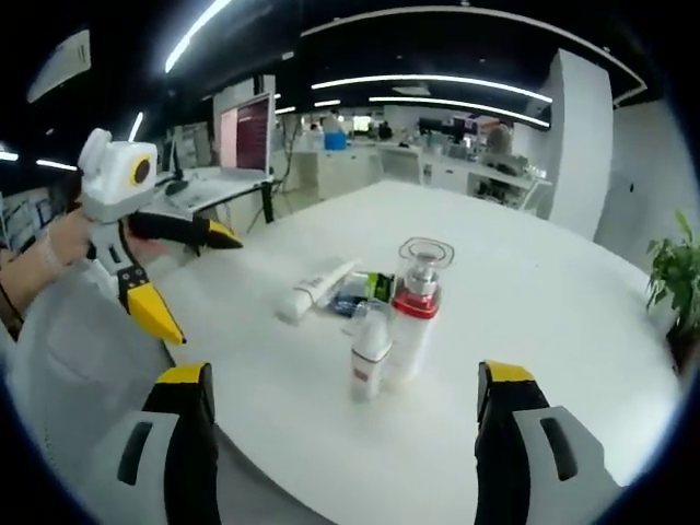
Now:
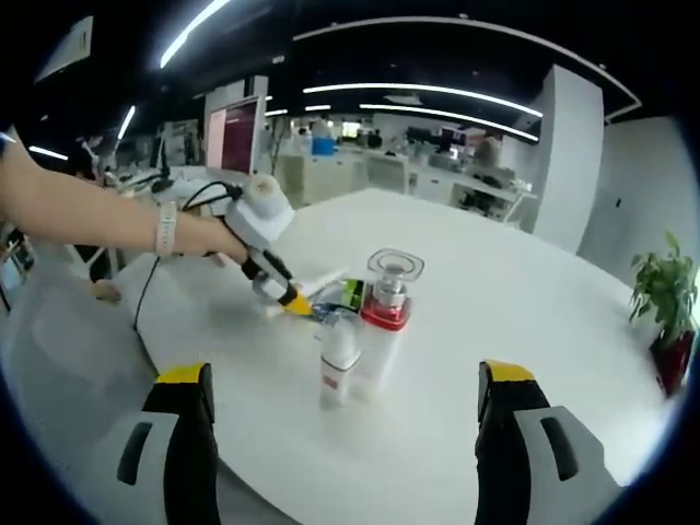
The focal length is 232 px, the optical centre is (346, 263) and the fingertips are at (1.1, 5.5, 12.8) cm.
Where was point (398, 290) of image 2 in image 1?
[430, 278]
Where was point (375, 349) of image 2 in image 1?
[407, 339]
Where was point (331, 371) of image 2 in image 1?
[362, 363]
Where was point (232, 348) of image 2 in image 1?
[257, 344]
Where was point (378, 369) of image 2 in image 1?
[410, 359]
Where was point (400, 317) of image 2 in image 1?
[432, 305]
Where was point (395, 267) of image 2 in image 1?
[426, 255]
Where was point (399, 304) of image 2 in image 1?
[430, 292]
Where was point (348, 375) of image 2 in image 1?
[379, 367]
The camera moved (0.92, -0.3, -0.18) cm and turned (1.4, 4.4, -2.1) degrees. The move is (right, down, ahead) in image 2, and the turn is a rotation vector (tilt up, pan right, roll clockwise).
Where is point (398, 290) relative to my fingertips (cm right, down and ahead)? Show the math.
In image 1: (430, 278)
Lens distortion: too large to triangulate
Estimated depth ~ 16.6 cm
Right of the camera = (x - centre x) * depth / focal length = (398 - 346) * 16.6 / 232 = 3.7 cm
Down from the camera = (y - centre y) * depth / focal length = (290 - 263) * 16.6 / 232 = 1.9 cm
From the fingertips = (right, down, depth) - fingertips = (3.7, 1.9, 16.6) - (1.1, 5.5, 12.8) = (2.6, -3.6, 3.8) cm
Between the fingers? no
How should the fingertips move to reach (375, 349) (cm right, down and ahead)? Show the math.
In image 1: (407, 339)
Lens distortion: too large to triangulate
Estimated depth ~ 18.3 cm
Right of the camera ~ 2.4 cm
Down from the camera ~ 7.2 cm
From the fingertips = (right, down, depth) - fingertips = (2.4, 7.2, 18.3) - (1.1, 5.5, 12.8) = (1.3, 1.7, 5.5) cm
Between the fingers? no
